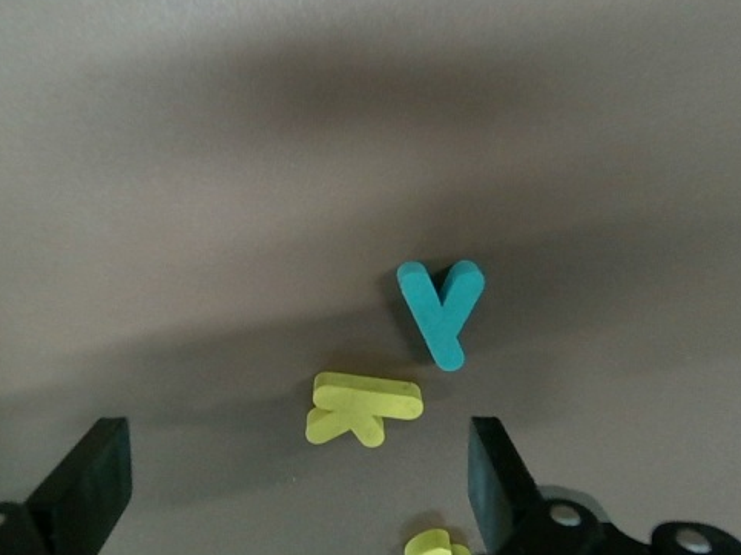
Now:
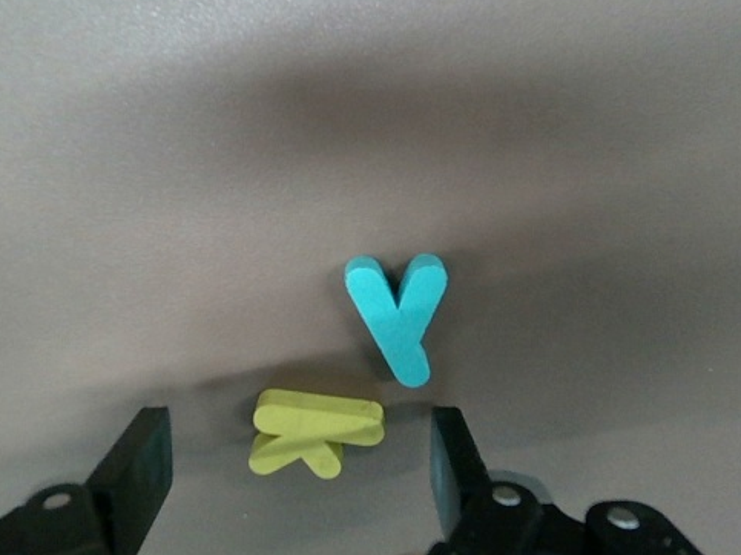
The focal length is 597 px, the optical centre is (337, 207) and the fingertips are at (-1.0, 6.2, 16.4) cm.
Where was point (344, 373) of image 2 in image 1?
[385, 353]
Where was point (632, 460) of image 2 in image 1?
[650, 441]
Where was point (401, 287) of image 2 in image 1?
[444, 286]
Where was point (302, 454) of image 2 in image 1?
[352, 427]
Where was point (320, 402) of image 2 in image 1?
[368, 383]
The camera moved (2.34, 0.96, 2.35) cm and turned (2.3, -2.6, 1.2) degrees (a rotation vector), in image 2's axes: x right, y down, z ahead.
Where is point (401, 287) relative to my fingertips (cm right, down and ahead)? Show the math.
In image 1: (444, 286)
Lens distortion: small
With the camera's turn undone = (444, 286) rotated by (-2.3, 2.6, -1.2) degrees = (475, 309)
Shift in x = 475 − 401 = 74 px
Pixels from centre = 475 − 337 = 138 px
Depth = (focal length × move right − pixels from centre × move ahead) ÷ shift = (597 × 2.34 − 138 × 2.35) ÷ 74 = (1396.98 − 324.3) ÷ 74 = 1072.68 ÷ 74 = 14.5 cm
Right of the camera = (x − centre x) × depth ÷ focal length = (401 − 337) × 14.5 ÷ 597 = 1.6 cm
Down from the camera = (y − centre y) × depth ÷ focal length = (287 − 207) × 14.5 ÷ 597 = 1.9 cm
From the fingertips = (right, down, depth) − fingertips = (1.6, 1.9, 14.5) − (-1.0, 6.2, 16.4) = (2.6, -4.3, -1.9) cm
Between the fingers? no
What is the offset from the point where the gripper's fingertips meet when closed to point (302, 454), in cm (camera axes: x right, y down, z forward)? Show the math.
In image 1: (352, 427)
Lens distortion: small
With the camera's turn undone = (352, 427) rotated by (-2.3, 2.6, -1.2) degrees = (385, 455)
Shift in x = 385 − 302 = 83 px
Pixels from centre = 385 − 337 = 48 px
Depth = (focal length × move right − pixels from centre × move ahead) ÷ shift = (597 × 2.34 − 48 × 2.35) ÷ 83 = (1396.98 − 112.8) ÷ 83 = 1284.18 ÷ 83 = 15.5 cm
Right of the camera = (x − centre x) × depth ÷ focal length = (302 − 337) × 15.5 ÷ 597 = -0.9 cm
Down from the camera = (y − centre y) × depth ÷ focal length = (454 − 207) × 15.5 ÷ 597 = 6.4 cm
From the fingertips = (right, down, depth) − fingertips = (-0.9, 6.4, 15.5) − (-1.0, 6.2, 16.4) = (0.1, 0.2, -0.9) cm
Between the fingers? yes
